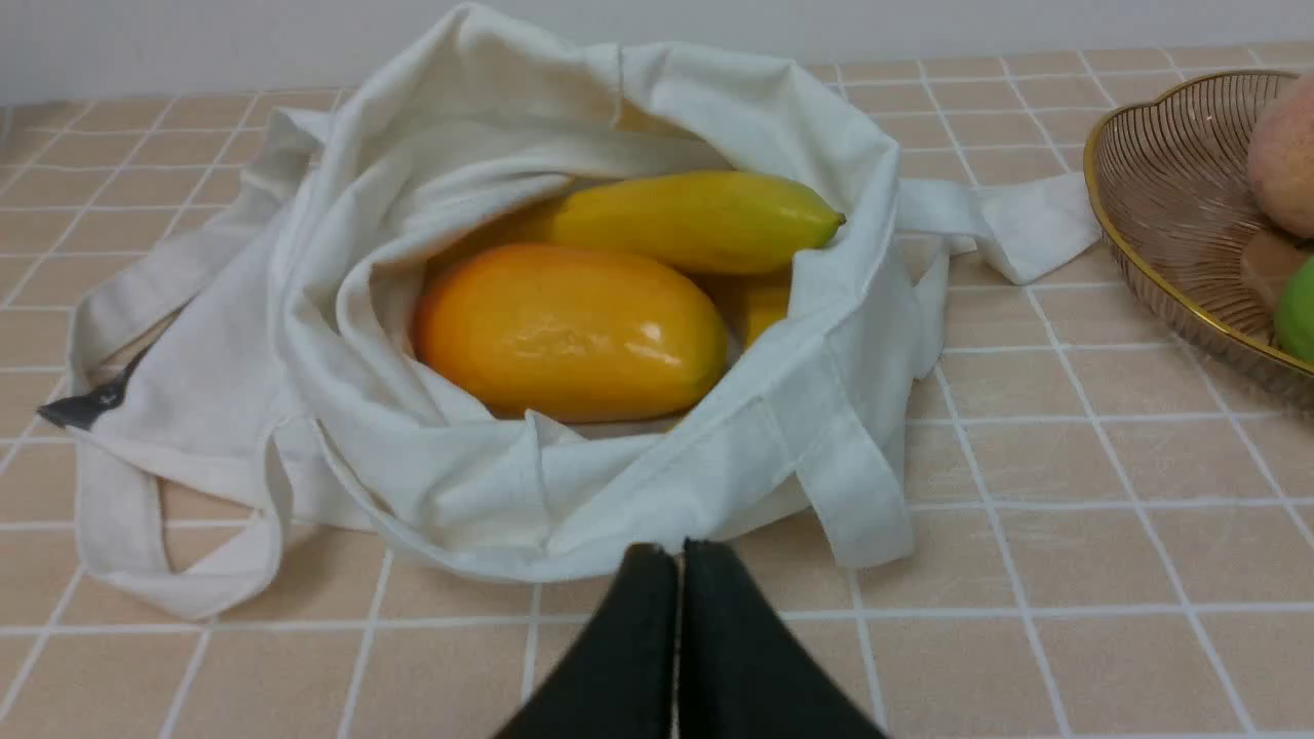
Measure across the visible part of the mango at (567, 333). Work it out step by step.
Actual size ≈ 9.9 cm
Opposite edges: (413, 319), (727, 349)
Apparent size = √((727 - 413)² + (349 - 319)²) = 315 px
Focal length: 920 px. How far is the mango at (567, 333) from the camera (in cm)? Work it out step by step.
Depth = focal length × actual size / apparent size = 920 × 9.9 / 315 = 28.9 cm
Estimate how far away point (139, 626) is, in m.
0.26
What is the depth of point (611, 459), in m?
0.24
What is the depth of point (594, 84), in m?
0.29
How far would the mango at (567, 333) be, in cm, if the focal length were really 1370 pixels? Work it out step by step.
Depth = focal length × actual size / apparent size = 1370 × 9.9 / 315 = 43.1 cm
